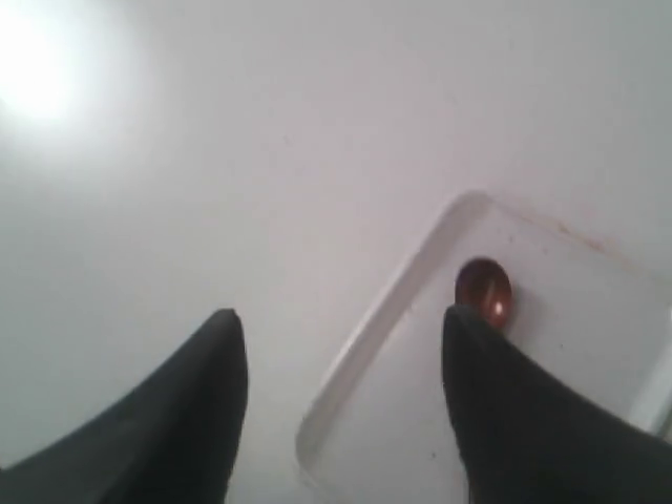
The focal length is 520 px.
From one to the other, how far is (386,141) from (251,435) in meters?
0.281

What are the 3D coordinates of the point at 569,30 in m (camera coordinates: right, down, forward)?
(0.215, -0.183, 0.480)

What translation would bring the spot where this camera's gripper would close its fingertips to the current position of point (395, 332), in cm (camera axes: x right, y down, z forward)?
(4.9, 5.0, 29.4)

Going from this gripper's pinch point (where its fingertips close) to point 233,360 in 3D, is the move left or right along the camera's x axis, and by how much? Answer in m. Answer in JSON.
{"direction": "left", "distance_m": 0.021}

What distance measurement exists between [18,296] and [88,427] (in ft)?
1.753

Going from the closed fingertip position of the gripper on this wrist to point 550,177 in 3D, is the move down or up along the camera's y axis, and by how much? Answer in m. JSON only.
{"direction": "up", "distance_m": 0.075}

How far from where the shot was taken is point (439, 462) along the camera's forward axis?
1.211 ft

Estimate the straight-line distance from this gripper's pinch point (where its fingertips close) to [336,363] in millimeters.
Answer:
302

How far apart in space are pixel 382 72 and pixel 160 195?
0.845 feet

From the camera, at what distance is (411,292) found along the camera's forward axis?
1.385 feet

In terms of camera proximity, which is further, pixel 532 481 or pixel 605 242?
pixel 605 242

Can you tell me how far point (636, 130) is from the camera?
1.402ft

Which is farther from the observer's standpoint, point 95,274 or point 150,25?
point 150,25

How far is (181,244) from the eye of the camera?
0.501 m

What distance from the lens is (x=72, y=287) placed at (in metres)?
0.513

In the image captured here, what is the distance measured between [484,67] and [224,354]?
45.5 centimetres

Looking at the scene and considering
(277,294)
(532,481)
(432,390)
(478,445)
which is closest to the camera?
(532,481)

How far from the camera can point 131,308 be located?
48.6 cm

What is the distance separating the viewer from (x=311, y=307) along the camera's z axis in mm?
441

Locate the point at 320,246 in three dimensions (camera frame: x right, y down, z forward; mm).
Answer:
(-13, 15, 461)

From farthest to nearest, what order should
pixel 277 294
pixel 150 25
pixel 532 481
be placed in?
pixel 150 25 → pixel 277 294 → pixel 532 481

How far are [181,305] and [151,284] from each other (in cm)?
4.1

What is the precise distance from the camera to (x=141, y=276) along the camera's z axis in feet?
1.632

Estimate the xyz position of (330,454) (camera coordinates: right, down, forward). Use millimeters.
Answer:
(-4, 169, 391)

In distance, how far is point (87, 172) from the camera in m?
0.568

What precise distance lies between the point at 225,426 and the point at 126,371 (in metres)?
0.398

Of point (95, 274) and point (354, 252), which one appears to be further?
point (95, 274)
